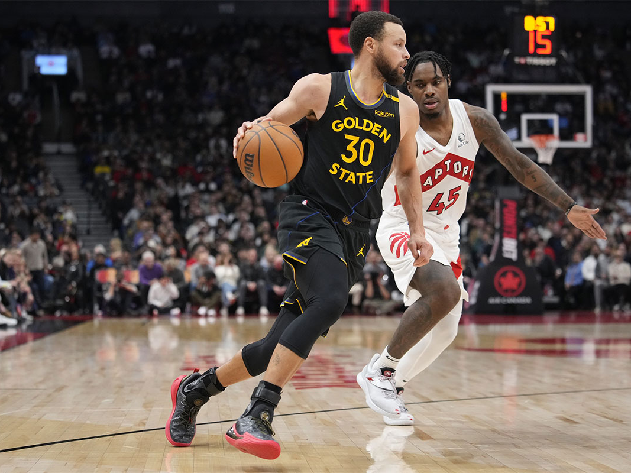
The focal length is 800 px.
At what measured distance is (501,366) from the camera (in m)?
6.63

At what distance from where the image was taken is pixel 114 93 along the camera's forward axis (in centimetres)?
2248

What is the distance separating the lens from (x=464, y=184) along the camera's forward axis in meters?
4.62

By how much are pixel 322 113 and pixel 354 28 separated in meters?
0.43

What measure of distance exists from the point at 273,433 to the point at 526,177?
2.23m

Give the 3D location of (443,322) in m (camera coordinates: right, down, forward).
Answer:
(0.71, 0.48, 4.44)

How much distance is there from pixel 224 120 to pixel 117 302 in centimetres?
925

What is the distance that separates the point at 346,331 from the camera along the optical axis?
10.3m

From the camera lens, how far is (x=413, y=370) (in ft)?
14.5

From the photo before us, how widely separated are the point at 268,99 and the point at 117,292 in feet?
33.6

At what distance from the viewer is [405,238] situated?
14.7 ft

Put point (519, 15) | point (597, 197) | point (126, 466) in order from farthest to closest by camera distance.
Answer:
point (597, 197)
point (519, 15)
point (126, 466)

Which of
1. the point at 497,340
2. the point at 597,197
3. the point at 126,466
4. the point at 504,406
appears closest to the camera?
the point at 126,466

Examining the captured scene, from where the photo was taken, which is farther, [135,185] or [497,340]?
[135,185]

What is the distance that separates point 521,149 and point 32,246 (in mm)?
8503

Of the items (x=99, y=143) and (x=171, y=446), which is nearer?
(x=171, y=446)

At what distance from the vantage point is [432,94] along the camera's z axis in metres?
4.53

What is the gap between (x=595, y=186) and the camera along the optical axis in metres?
20.7

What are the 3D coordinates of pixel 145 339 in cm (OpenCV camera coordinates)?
(-198, 120, 925)

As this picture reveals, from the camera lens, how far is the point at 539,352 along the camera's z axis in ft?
25.9

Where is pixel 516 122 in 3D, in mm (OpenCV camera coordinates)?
(3376, -1912, 13470)

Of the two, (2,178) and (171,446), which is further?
(2,178)

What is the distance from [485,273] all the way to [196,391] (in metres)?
10.7
